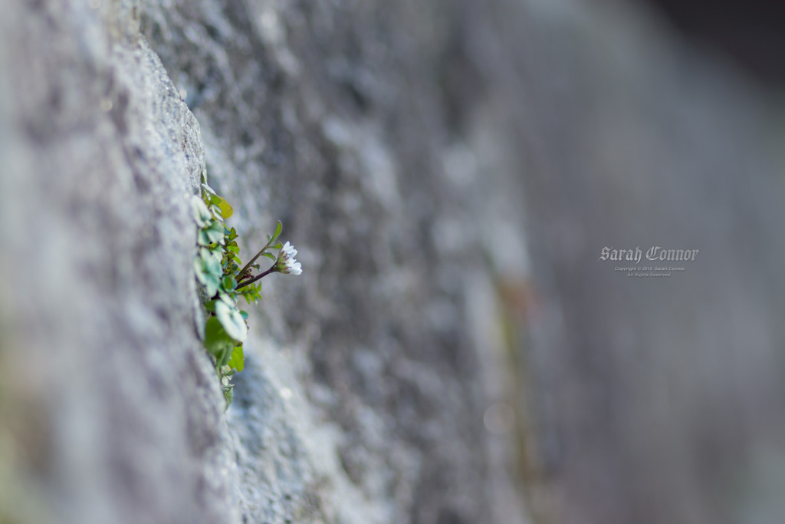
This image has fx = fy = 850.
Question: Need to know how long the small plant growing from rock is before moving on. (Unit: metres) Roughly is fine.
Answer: 0.07

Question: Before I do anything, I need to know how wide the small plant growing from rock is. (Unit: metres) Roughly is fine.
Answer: 0.03

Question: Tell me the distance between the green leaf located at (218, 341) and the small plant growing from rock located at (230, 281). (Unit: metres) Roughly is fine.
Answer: 0.02

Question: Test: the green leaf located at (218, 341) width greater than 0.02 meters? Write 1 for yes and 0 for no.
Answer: 0

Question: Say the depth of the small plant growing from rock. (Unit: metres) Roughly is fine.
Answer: 0.26

